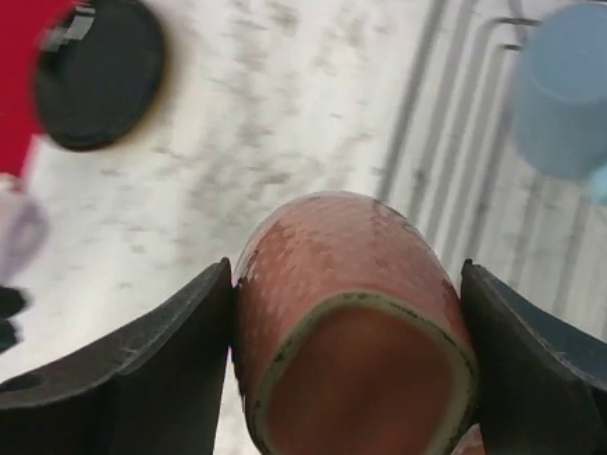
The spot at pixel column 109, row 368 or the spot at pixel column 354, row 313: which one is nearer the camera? spot at pixel column 109, row 368
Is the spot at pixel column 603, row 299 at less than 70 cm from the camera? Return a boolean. true
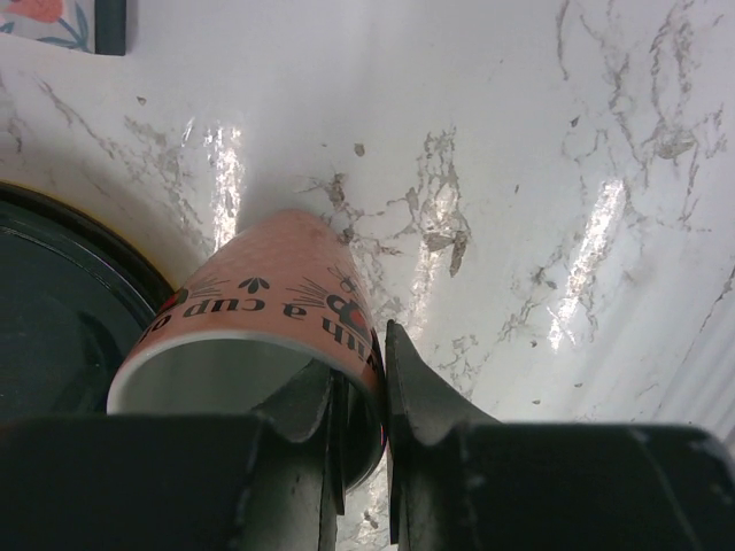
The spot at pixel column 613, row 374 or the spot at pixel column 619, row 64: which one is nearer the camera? spot at pixel column 619, row 64
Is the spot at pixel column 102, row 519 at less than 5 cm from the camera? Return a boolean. true
